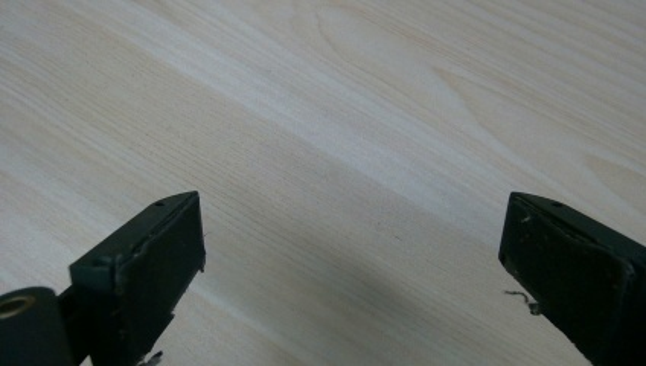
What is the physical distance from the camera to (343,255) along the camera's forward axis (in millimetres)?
143

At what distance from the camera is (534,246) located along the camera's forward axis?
3.09 inches

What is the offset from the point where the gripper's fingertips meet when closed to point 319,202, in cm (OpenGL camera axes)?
(-1.0, 0.0, -3.7)

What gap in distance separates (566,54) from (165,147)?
0.700 feet

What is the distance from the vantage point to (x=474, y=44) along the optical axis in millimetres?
176

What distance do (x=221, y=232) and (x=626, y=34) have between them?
0.241 meters

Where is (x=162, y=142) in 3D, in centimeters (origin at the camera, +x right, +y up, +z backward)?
(-7.4, 1.9, -15.3)

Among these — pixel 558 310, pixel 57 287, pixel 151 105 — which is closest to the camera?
pixel 558 310

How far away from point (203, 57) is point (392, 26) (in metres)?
0.100

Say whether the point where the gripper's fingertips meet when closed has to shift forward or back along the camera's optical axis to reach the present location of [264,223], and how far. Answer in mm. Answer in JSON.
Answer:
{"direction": "forward", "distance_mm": 33}

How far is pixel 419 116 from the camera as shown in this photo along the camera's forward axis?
0.163 m

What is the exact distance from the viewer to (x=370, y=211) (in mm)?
149

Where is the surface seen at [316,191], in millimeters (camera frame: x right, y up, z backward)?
(-2, -3, -150)

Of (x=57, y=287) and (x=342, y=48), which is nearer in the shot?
(x=57, y=287)

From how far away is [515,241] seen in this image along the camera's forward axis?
8.5 cm

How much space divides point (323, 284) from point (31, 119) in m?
0.154

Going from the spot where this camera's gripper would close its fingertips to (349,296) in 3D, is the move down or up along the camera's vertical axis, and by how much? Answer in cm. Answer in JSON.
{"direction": "down", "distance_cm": 3.9}

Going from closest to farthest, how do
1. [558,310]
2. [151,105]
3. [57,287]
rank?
1. [558,310]
2. [57,287]
3. [151,105]

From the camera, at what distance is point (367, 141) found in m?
0.158

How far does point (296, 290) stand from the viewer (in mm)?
139

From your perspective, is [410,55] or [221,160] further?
[410,55]

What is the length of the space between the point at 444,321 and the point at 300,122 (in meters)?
0.108

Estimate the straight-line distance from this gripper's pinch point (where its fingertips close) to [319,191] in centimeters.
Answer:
4.0

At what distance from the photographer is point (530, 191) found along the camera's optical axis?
0.513ft

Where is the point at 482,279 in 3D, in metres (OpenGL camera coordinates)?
(0.070, -0.042, -0.144)

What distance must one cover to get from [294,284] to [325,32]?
12.7 cm

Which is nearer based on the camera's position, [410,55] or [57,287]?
[57,287]
